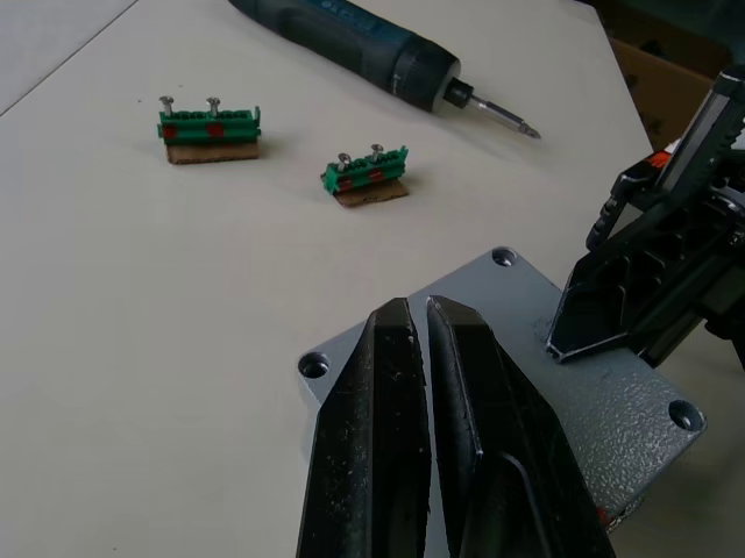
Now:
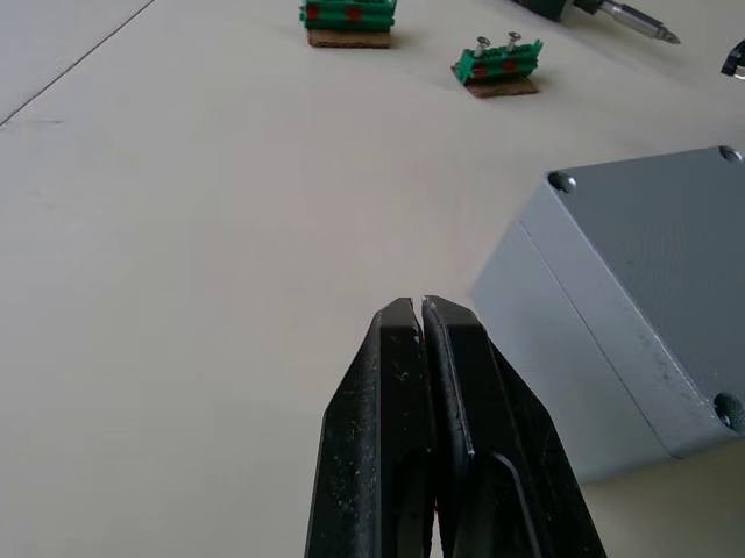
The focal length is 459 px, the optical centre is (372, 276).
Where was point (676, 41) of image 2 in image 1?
[538, 136]
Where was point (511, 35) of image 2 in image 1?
[374, 147]
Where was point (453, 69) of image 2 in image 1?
[322, 178]
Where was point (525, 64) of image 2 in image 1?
[392, 171]
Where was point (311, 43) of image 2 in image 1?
[171, 161]
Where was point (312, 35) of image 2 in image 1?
[172, 153]
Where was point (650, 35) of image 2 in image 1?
[514, 129]
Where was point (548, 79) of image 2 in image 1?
[419, 179]
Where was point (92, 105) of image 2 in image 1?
out of view
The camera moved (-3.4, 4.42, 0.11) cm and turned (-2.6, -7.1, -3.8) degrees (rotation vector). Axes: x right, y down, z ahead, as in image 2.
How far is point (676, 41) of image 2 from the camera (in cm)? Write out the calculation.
Same point in image 1: (538, 136)
Lens distortion: small
Corrected for the turn = (538, 136) rotated by (2.6, 7.1, 3.8) degrees = (619, 118)
Disparity in y = 118 - 41 = 77 px
Pixels from centre = 118 - 276 = -158 px
Depth = (focal length * move down - pixels from centre * move ahead) / disparity = (459 * 4.42 - (-158) * 0.11) / 77 = (2028.78 - (-17.38)) / 77 = 2046.16 / 77 = 26.6 cm
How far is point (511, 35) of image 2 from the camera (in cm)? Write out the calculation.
Same point in image 1: (374, 147)
Lens distortion: small
Corrected for the turn = (374, 147) rotated by (2.6, 7.1, 3.8) degrees = (441, 125)
Disparity in y = 125 - 35 = 90 px
Pixels from centre = 125 - 276 = -151 px
Depth = (focal length * move down - pixels from centre * move ahead) / disparity = (459 * 4.42 - (-151) * 0.11) / 90 = (2028.78 - (-16.61)) / 90 = 2045.39 / 90 = 22.7 cm
